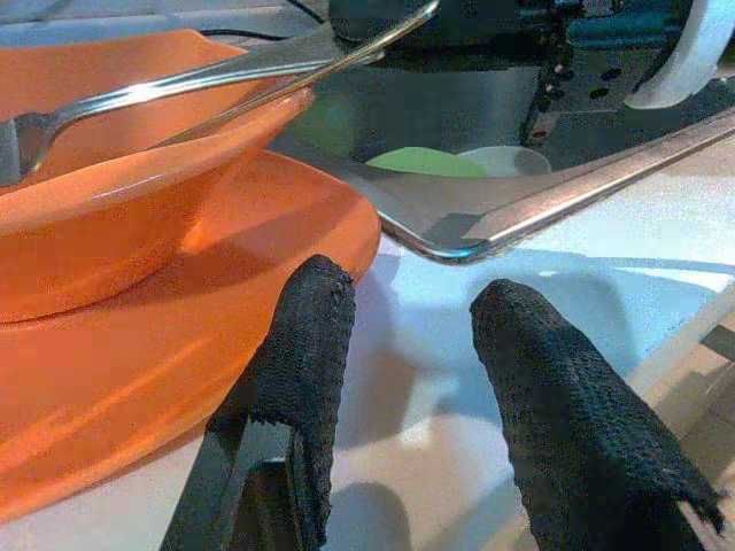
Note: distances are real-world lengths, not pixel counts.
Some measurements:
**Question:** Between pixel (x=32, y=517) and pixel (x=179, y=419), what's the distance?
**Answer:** Around 0.037m

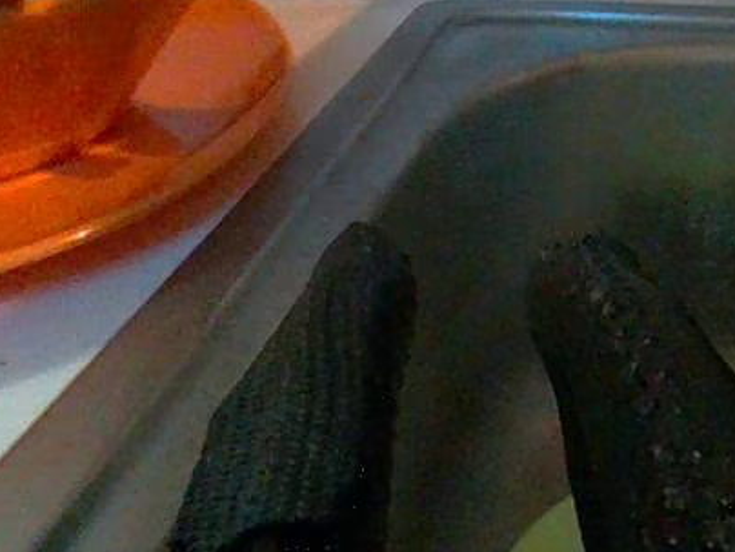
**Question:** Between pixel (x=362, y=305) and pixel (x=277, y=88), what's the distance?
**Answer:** Around 0.163m

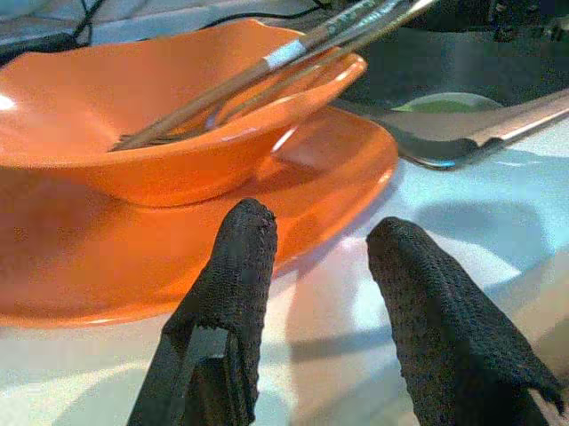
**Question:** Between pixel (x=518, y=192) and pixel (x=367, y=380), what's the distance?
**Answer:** Around 0.144m

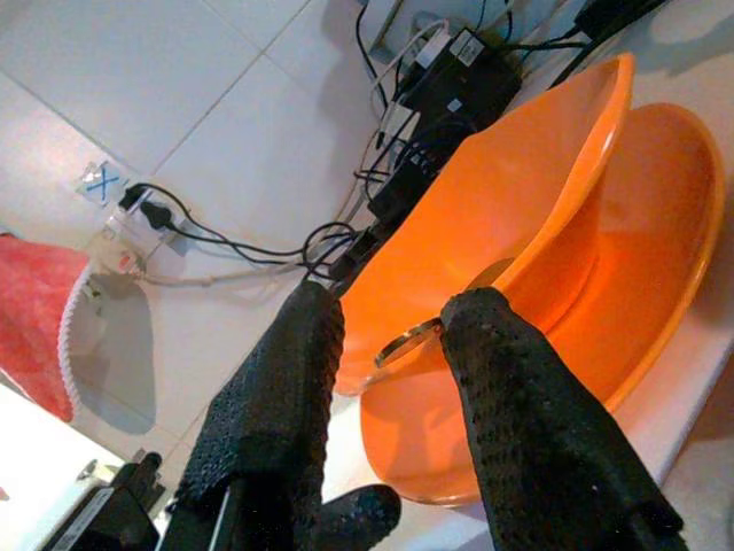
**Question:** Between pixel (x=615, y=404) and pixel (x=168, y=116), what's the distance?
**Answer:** Around 0.759m

